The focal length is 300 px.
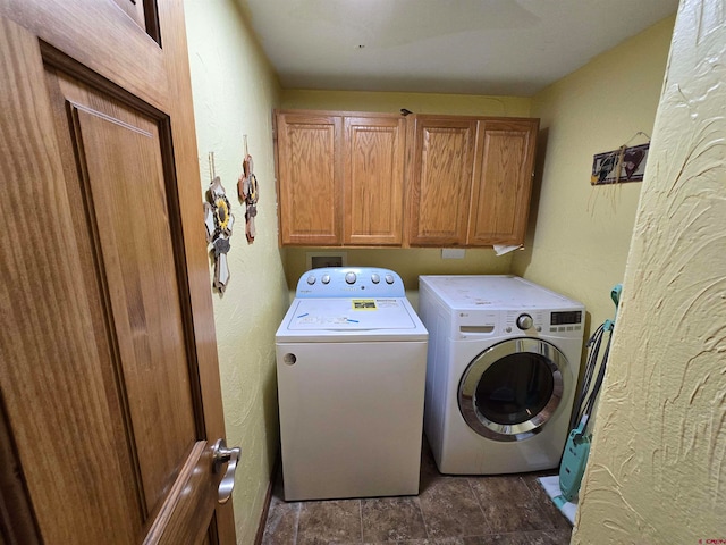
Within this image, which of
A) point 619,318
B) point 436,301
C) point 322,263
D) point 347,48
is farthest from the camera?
point 322,263

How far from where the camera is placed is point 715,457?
42cm

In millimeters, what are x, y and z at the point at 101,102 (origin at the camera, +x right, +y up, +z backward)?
(-309, 201, -358)

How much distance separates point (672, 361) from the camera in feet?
1.57

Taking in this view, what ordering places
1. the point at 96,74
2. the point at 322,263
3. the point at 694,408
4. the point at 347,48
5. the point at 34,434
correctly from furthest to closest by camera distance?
the point at 322,263, the point at 347,48, the point at 694,408, the point at 96,74, the point at 34,434

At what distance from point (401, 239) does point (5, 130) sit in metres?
1.72

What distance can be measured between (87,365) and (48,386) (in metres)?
0.05

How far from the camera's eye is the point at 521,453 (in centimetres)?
166

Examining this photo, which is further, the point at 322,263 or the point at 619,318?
the point at 322,263

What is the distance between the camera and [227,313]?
3.30 feet

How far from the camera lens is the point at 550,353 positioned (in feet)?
5.02

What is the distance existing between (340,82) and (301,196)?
0.74m

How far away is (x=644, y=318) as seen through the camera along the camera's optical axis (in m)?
0.52

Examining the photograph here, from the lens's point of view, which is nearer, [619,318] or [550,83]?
[619,318]

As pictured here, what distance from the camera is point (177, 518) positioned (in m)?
0.48

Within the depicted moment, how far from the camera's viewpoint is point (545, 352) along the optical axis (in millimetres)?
1528

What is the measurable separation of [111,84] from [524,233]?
79.5 inches

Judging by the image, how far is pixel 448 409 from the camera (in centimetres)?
155

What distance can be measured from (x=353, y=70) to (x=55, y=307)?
181cm

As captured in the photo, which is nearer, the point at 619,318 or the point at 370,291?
the point at 619,318

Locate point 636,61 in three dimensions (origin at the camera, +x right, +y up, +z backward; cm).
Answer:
(117, 90, -130)

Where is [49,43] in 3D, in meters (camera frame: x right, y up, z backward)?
(-0.29, 0.21, -0.28)

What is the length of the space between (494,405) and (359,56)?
195 cm
